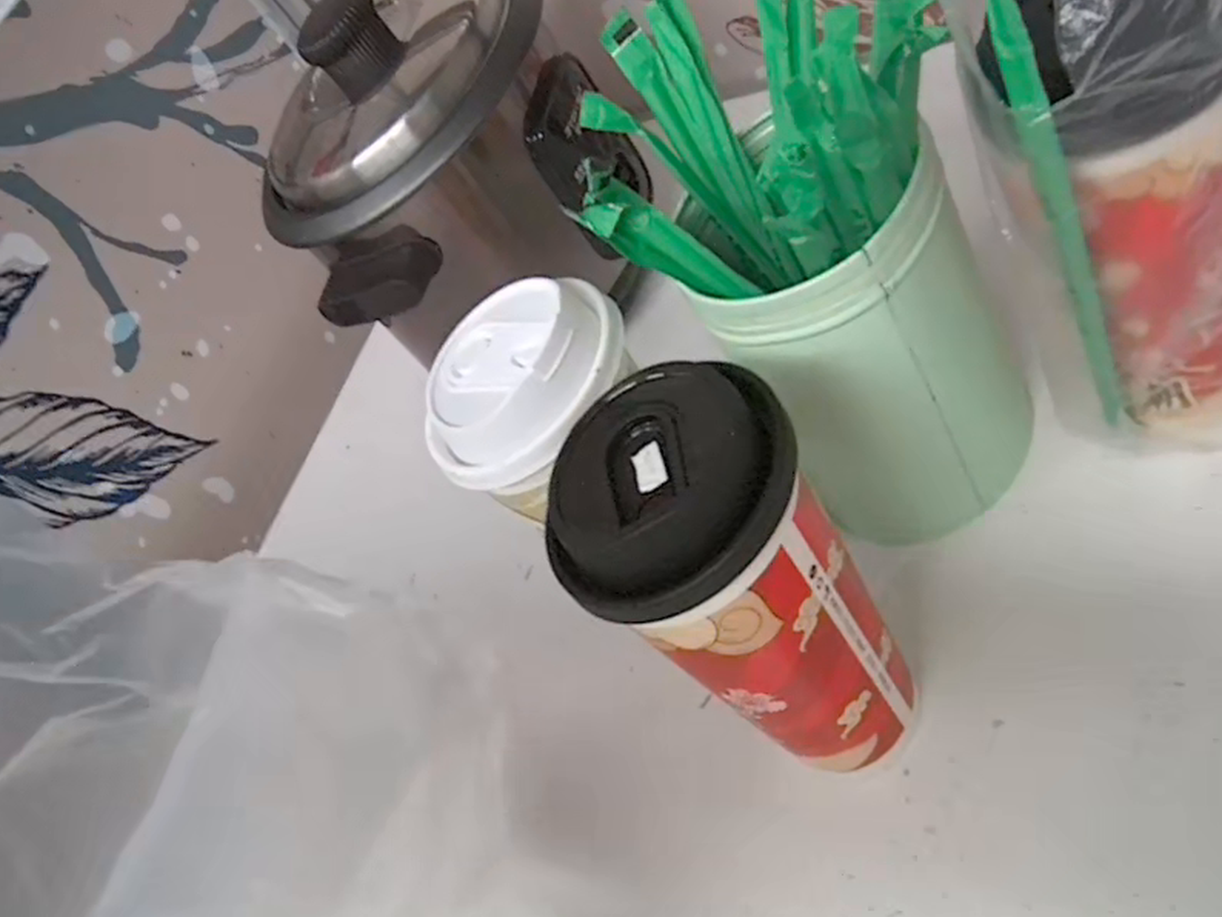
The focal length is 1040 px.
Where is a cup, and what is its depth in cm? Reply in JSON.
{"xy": [696, 548], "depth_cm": 30.7}
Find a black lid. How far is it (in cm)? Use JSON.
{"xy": [676, 459], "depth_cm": 32.2}
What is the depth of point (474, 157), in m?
0.56
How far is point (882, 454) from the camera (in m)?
0.43
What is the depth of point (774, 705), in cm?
37.7
